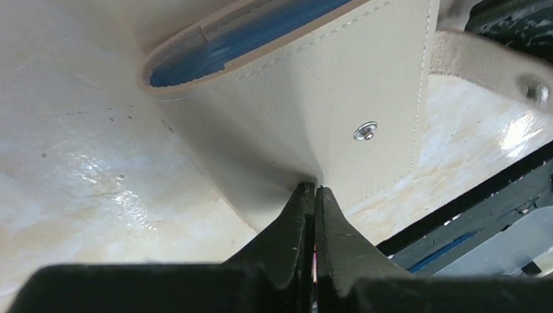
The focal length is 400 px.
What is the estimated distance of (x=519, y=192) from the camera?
33.6 centimetres

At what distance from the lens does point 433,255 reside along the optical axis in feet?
1.171

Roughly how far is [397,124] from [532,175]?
255 mm

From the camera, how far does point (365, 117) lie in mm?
125

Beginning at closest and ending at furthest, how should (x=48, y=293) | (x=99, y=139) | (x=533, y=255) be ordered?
(x=48, y=293), (x=99, y=139), (x=533, y=255)

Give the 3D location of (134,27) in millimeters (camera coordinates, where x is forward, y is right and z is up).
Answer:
(91, -32, 29)

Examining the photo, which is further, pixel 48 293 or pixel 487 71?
pixel 487 71

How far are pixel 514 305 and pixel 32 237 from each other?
13.3cm

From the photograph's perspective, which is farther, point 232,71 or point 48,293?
point 232,71

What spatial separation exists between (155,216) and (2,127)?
0.059 metres

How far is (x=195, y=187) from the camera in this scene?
0.142 meters

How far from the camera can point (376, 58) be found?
0.347ft

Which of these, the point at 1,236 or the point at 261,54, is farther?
the point at 1,236

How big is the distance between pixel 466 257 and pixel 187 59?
428 mm

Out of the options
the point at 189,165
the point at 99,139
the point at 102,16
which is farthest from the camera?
the point at 189,165

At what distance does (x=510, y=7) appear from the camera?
110mm

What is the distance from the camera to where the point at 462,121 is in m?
0.195

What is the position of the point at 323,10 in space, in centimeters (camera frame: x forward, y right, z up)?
(10.2, 1.2, 3.8)

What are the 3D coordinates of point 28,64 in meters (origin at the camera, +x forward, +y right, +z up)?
(0.088, -0.052, 0.019)

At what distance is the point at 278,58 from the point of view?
0.298 ft

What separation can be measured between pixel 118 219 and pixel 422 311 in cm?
12.4

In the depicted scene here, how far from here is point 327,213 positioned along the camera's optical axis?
11.0 centimetres

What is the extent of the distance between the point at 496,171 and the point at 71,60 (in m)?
0.279
